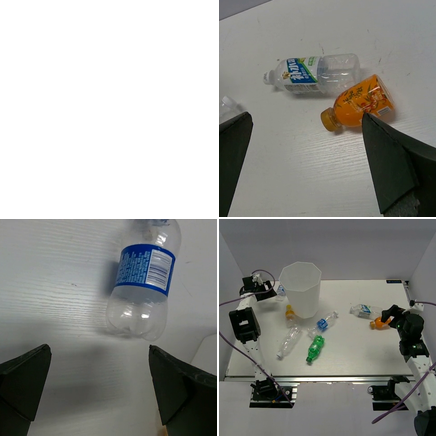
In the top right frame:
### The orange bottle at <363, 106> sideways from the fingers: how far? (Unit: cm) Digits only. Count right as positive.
7.9

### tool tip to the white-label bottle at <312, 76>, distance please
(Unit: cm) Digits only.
21.9

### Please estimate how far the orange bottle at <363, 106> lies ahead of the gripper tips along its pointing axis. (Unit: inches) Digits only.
4.0

